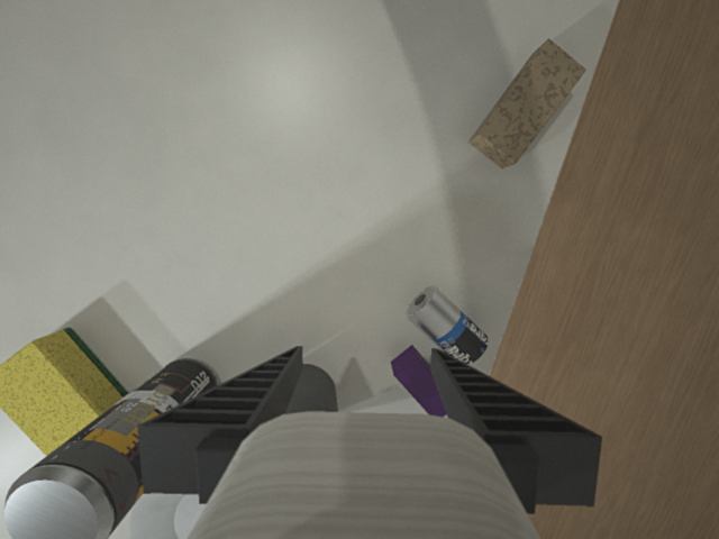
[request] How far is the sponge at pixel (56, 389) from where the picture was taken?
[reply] 256 millimetres
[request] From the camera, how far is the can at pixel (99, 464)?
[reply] 168 millimetres
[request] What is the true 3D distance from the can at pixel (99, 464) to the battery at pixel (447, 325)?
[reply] 224 millimetres
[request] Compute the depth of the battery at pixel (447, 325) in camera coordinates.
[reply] 250 millimetres
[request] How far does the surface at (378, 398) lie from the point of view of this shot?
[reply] 294 millimetres
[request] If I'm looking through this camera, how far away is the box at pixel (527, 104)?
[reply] 235 millimetres
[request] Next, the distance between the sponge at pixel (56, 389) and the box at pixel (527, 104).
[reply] 415 millimetres
